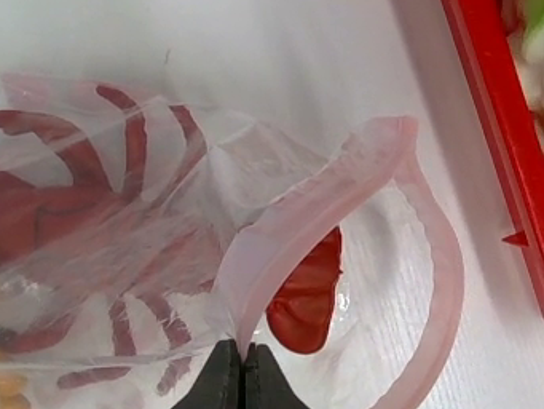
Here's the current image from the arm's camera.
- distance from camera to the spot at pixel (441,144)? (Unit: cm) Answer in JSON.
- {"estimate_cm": 34.5}
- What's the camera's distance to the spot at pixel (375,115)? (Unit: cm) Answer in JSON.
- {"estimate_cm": 34.4}
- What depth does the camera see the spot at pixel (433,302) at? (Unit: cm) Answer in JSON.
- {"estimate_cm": 34.8}
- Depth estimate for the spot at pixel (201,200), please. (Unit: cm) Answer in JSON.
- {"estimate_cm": 32.6}
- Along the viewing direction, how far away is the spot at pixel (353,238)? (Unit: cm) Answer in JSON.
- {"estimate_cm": 34.7}
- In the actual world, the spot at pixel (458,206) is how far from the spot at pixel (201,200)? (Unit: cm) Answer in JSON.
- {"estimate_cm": 14.1}
